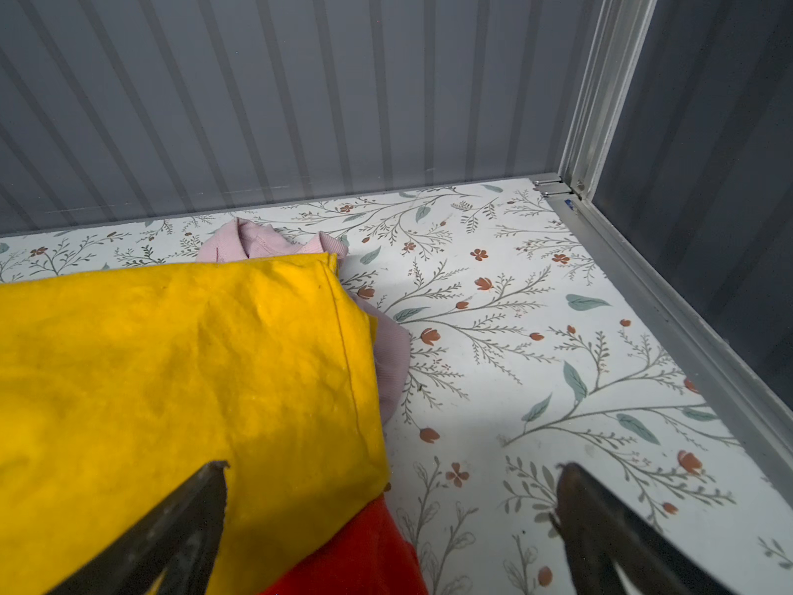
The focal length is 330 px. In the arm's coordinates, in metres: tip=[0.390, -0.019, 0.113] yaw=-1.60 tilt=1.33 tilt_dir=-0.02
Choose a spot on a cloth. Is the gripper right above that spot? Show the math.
Cloth: at (242, 240)
Where the gripper would land: (397, 544)
Offset right in the image ≈ -0.163 m
Offset up in the image ≈ 0.270 m
Image right, in the arm's axes = (cos(yaw), sin(yaw)) = (cos(-1.60), sin(-1.60)) = (-0.029, -1.000)
Image up, in the arm's axes = (-sin(yaw), cos(yaw)) = (1.000, -0.029)
Move = offset right × image right + offset up × image up = -0.163 × (-0.029, -1.000) + 0.270 × (1.000, -0.029) = (0.275, 0.155) m
New position = tip + move = (0.390, -0.019) + (0.275, 0.155) = (0.665, 0.136) m
Length of the move = √(0.275² + 0.155²) = 0.316 m
Lined up (within 0.02 m)? 0.316 ≥ 0.02, so no
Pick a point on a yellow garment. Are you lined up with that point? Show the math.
Yellow garment: at (110, 379)
Where the gripper would land: (397, 544)
Offset right in the image ≈ -0.089 m
Offset up in the image ≈ 0.026 m
Image right, in the arm's axes = (cos(yaw), sin(yaw)) = (cos(-1.60), sin(-1.60)) = (-0.029, -1.000)
Image up, in the arm's axes = (-sin(yaw), cos(yaw)) = (1.000, -0.029)
Move = offset right × image right + offset up × image up = -0.089 × (-0.029, -1.000) + 0.026 × (1.000, -0.029) = (0.029, 0.088) m
New position = tip + move = (0.390, -0.019) + (0.029, 0.088) = (0.419, 0.069) m
Length of the move = √(0.029² + 0.088²) = 0.093 m
Lined up (within 0.02 m)? 0.093 ≥ 0.02, so no
